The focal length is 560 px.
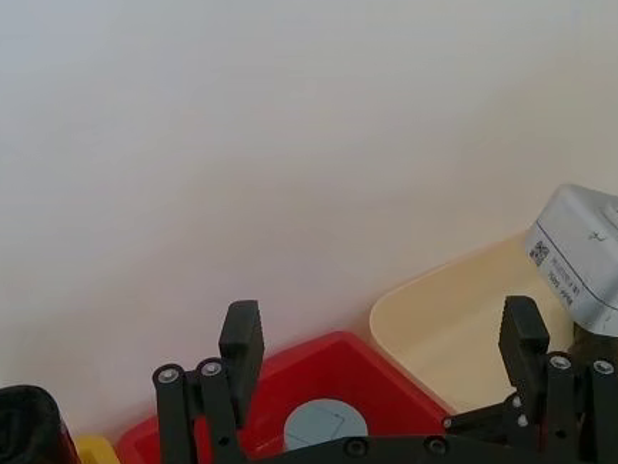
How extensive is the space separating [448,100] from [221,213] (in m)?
0.200

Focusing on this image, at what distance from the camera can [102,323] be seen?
311 millimetres

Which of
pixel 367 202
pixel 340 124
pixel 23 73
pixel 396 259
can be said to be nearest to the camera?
pixel 23 73

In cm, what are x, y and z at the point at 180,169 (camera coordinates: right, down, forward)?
(-6.7, -3.3, 30.9)

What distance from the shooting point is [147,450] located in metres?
0.347

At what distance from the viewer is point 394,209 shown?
43.6 cm

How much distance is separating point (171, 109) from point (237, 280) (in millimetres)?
117

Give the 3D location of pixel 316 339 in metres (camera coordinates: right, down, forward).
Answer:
(0.006, 0.083, 0.435)

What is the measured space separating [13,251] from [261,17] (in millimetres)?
168

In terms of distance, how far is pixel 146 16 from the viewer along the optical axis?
0.270 m

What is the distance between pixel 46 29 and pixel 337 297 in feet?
0.866

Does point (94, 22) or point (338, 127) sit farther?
point (338, 127)

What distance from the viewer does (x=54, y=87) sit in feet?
0.844

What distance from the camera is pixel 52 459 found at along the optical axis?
229 millimetres

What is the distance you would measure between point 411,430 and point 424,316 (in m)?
0.151

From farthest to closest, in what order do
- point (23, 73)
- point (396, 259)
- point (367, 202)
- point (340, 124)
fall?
point (396, 259) > point (367, 202) > point (340, 124) > point (23, 73)

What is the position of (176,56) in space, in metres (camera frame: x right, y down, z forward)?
(-0.064, -0.085, 0.285)

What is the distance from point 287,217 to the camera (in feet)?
1.216

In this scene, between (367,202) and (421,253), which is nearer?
(367,202)

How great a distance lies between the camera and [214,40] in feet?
0.965

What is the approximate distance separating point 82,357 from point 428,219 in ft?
0.935

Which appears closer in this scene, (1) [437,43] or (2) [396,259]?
(1) [437,43]

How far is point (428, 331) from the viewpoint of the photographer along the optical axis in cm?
53.2
